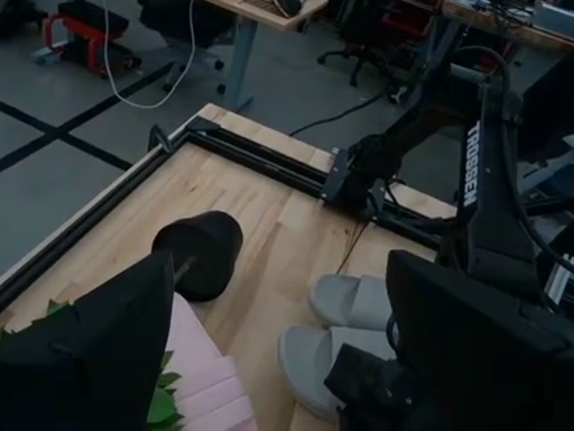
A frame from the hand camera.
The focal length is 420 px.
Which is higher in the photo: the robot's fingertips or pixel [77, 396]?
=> The robot's fingertips.
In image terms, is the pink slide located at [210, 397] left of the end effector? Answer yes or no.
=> Yes.
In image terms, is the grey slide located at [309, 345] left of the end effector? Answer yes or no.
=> No.
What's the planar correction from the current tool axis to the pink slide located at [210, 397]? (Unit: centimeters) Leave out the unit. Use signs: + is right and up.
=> [-4.8, -30.3]
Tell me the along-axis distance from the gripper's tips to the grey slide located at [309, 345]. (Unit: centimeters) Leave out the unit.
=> 33.3
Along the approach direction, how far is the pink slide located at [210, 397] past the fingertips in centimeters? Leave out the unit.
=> 26.1
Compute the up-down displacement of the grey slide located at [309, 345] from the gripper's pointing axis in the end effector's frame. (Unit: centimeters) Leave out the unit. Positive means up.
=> -29.1
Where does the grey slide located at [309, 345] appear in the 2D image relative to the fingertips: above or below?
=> Below.
